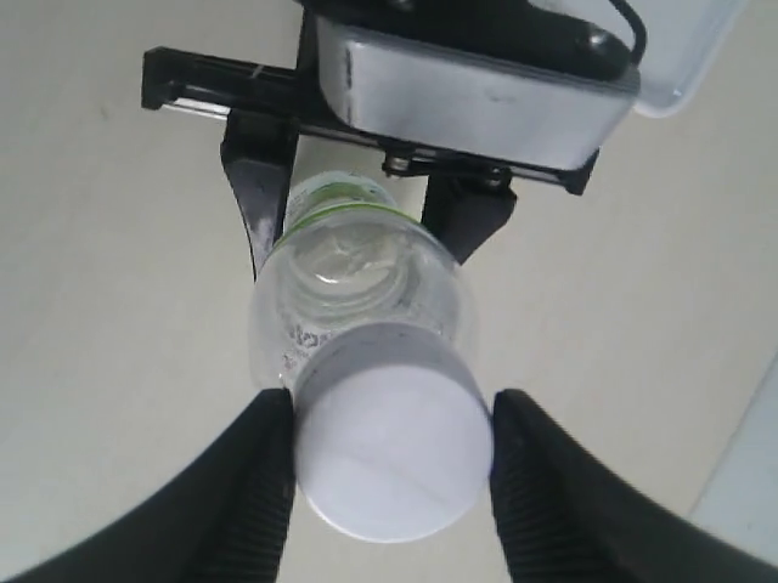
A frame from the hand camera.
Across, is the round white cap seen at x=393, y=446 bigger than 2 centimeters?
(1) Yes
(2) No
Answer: 1
